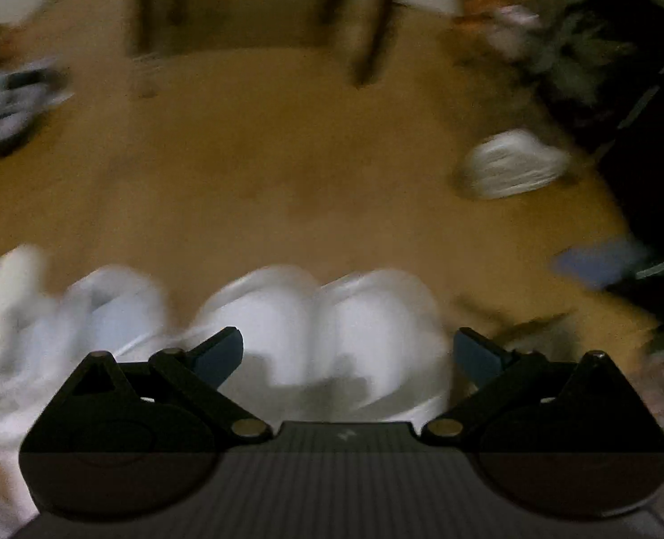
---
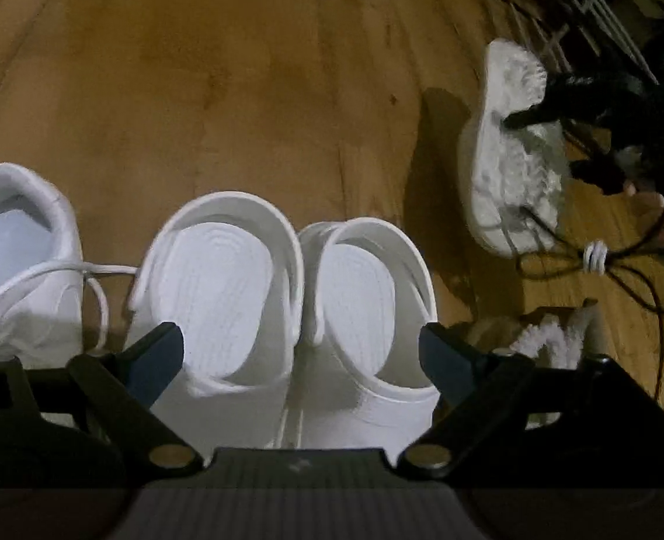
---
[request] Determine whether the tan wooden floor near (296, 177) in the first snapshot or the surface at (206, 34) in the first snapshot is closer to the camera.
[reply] The tan wooden floor near (296, 177) in the first snapshot.
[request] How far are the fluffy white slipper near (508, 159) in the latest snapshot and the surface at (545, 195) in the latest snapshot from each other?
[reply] 0.049 m.
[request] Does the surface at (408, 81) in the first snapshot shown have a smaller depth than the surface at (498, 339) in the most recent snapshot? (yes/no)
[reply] No.
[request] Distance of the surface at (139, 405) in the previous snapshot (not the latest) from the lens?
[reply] 0.065 m.
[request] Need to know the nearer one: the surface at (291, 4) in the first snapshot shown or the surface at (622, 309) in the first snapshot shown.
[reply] The surface at (622, 309) in the first snapshot shown.
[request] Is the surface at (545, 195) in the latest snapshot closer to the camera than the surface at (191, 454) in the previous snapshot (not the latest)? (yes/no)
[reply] No.
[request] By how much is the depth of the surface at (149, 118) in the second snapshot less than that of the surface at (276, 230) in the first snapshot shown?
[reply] 0.055 m.
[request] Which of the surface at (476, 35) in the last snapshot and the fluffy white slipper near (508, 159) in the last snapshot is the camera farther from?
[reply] The surface at (476, 35) in the last snapshot.
